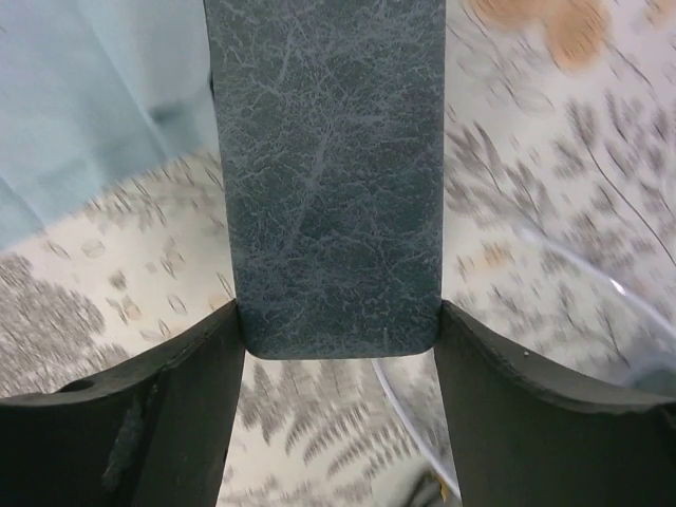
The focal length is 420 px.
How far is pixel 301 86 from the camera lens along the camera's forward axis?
11.6 cm

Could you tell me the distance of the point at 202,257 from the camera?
17.0cm

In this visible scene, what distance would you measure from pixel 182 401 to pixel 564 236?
0.634 ft

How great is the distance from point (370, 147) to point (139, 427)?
8.9cm

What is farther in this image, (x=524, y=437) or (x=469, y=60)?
(x=469, y=60)

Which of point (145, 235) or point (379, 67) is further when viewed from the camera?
point (145, 235)

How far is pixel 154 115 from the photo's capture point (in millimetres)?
148

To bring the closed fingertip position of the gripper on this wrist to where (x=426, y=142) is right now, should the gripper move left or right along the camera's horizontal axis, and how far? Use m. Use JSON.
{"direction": "right", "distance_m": 0.026}

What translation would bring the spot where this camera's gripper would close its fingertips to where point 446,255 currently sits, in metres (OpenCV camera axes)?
(0.051, -0.021, 0.046)

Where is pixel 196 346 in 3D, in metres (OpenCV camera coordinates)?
(-0.034, 0.021, 0.097)

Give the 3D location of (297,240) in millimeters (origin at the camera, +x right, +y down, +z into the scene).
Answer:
(-14, -5, 127)

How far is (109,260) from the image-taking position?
0.531 ft

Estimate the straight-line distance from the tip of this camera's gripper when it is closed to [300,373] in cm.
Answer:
6.4

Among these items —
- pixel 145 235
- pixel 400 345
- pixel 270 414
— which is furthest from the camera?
pixel 270 414

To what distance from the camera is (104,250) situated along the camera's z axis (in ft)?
0.526

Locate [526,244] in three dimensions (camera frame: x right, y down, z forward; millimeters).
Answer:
(91, -7, 203)

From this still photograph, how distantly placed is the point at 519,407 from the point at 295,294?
7.6 cm

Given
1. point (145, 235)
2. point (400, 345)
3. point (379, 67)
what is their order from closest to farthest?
point (379, 67) → point (400, 345) → point (145, 235)

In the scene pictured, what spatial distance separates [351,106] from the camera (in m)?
0.117

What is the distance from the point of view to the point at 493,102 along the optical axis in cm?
17.5

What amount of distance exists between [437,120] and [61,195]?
5.29 inches

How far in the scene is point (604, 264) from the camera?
8.58 inches

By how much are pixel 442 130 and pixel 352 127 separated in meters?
0.026

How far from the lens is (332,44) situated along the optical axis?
0.372 feet

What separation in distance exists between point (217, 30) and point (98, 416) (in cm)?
9.8

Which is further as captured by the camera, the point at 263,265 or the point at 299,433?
the point at 299,433

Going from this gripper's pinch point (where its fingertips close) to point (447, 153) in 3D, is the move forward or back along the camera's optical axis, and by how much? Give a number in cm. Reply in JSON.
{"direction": "forward", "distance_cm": 2.9}
